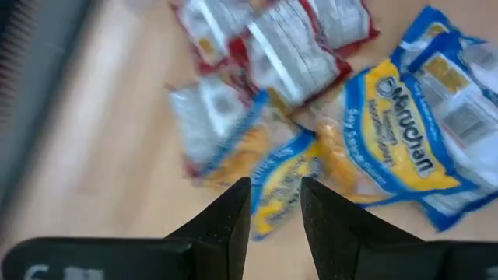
You're looking through the wrist camera. How would you move to aim straight at the blue packet @ (440, 57)? In cm, please.
Answer: 17.9 centimetres to the right, then 5.1 centimetres up.
What forward distance along the gripper's pointing direction separates the fingertips from the blue packet @ (440, 57)? In cm, please.
Answer: About 16.9 centimetres.
How far ahead of the fingertips is the red-and-white packet @ (294, 68), measured along the gripper's pointing direction? In cm, please.
Answer: About 20.5 centimetres.
how far sideways is the red-and-white packet @ (294, 68) from the tool tip
In cm, please.
Answer: 3.9 centimetres to the right.
Seen from my wrist camera, is the red-and-white packet @ (294, 68) above or below my line, and how far? In cm, please.
Answer: 3.6 centimetres up.
